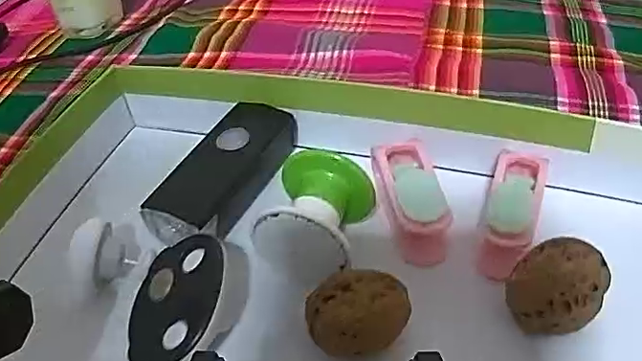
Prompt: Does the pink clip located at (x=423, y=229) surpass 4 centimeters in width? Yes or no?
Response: No

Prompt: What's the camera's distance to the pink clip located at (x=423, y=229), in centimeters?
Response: Approximately 17.9 centimeters

